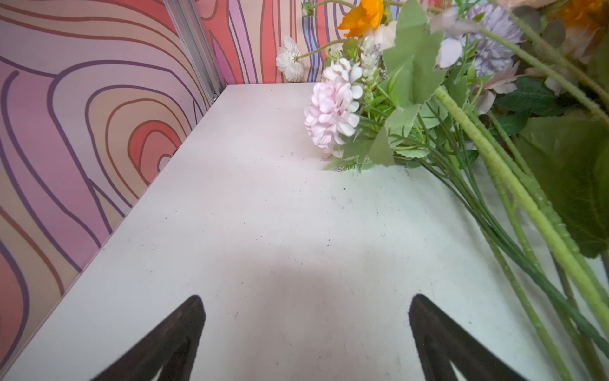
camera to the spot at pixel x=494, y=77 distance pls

around 0.219 metres

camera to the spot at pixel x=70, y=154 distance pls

around 0.239 metres

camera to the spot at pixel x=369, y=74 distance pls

around 0.148 metres

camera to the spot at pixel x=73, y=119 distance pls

around 0.241 metres

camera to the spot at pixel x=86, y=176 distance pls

around 0.255 metres

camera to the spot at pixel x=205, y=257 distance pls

around 0.197 metres

